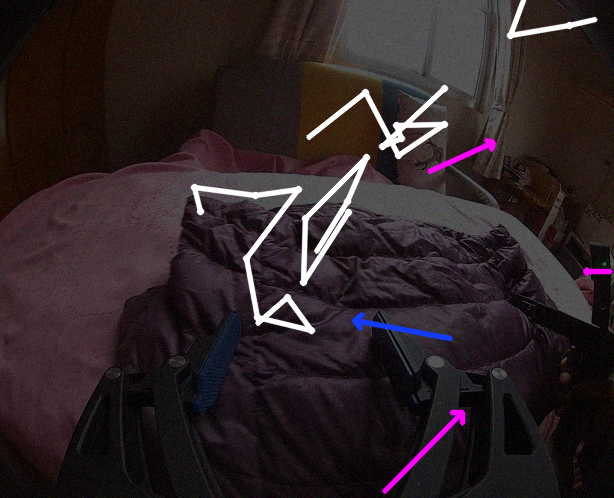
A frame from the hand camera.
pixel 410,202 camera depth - 0.462 m
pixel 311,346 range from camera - 0.126 m
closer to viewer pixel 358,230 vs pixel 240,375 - pixel 240,375
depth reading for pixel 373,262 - 0.185 m
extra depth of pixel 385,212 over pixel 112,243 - 0.155 m
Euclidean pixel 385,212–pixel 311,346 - 0.339 m
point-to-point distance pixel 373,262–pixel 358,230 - 0.042 m
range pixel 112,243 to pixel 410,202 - 0.545 m
